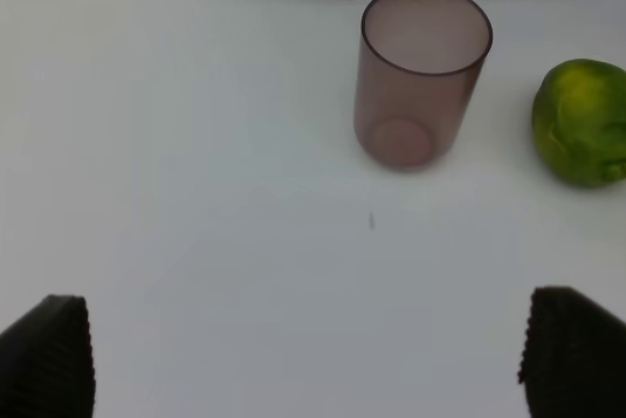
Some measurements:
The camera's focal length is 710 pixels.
To reach the mauve cup @ (426,42), the green fruit @ (592,116) would have to move horizontally in the image, toward the left.
the on-screen vertical direction for getting the green fruit @ (592,116) to the mauve cup @ (426,42) is up
